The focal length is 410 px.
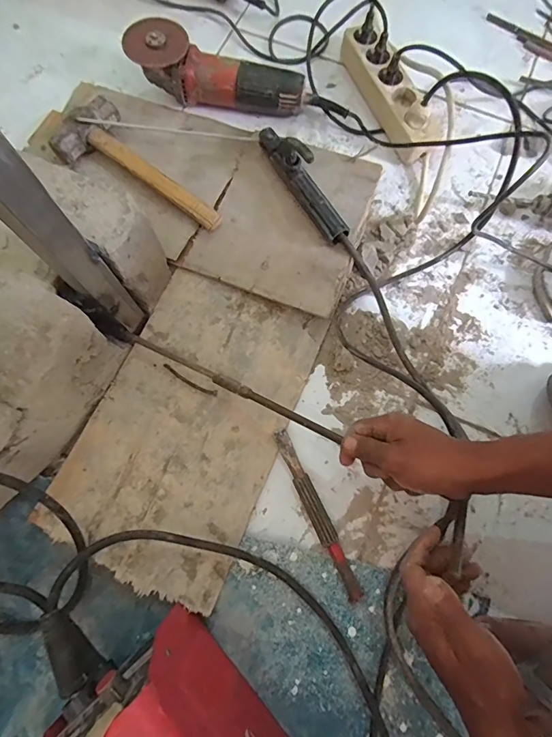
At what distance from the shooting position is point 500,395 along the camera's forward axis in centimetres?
54.7

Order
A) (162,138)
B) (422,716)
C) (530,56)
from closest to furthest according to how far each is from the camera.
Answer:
(422,716) < (162,138) < (530,56)

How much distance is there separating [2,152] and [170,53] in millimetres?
460

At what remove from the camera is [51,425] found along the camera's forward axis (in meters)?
0.442

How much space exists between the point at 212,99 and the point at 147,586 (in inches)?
26.89

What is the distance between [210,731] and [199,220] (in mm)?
549

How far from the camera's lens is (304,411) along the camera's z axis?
0.534 metres

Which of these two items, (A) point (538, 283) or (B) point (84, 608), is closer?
(B) point (84, 608)

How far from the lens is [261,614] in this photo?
0.456m

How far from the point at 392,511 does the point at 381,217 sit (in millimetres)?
420

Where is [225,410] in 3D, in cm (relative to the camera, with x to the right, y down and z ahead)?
(-6.4, 5.4, 52.9)

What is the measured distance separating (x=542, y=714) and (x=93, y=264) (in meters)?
0.635

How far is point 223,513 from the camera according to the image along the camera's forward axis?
48.8 centimetres

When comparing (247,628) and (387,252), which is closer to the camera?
(247,628)

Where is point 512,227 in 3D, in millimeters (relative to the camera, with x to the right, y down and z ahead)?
(354, -211, 616)

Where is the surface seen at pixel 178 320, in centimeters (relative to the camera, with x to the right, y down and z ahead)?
(-13.3, -6.6, 56.3)

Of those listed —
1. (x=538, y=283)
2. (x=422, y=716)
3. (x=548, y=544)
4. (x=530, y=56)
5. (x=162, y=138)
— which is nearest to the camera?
(x=422, y=716)

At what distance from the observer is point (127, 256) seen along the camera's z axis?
1.500 feet

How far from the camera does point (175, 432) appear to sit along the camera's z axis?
517mm

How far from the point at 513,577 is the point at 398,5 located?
0.949 metres

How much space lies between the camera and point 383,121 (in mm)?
645

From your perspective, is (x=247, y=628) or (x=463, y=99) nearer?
(x=247, y=628)

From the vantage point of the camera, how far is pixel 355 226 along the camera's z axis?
21.95 inches
